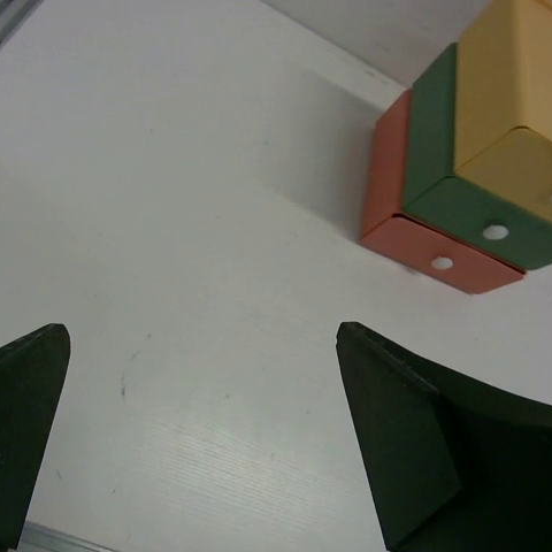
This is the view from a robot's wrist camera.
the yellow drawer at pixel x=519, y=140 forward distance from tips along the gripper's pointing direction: 235mm
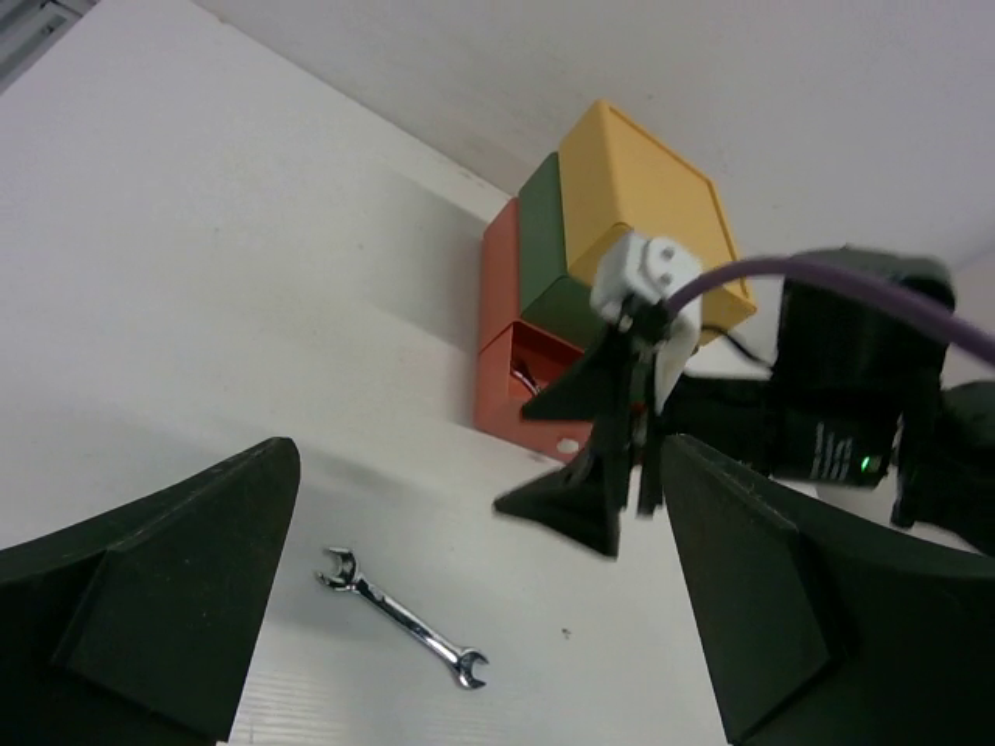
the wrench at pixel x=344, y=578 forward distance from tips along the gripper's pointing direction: 84mm
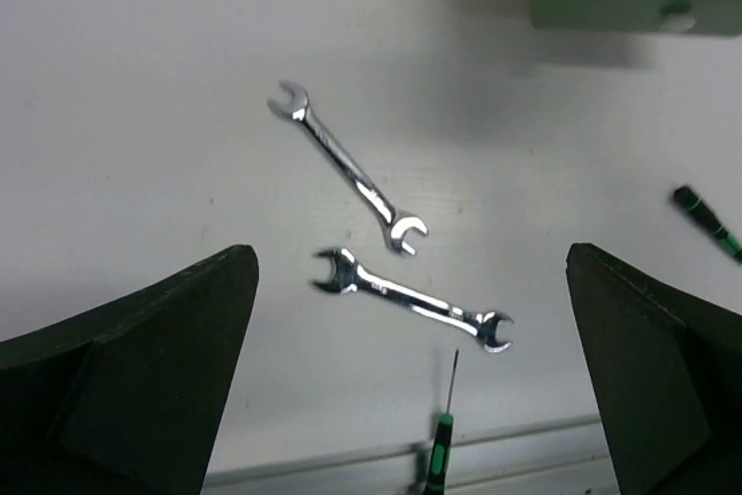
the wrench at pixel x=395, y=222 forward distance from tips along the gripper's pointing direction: 137mm
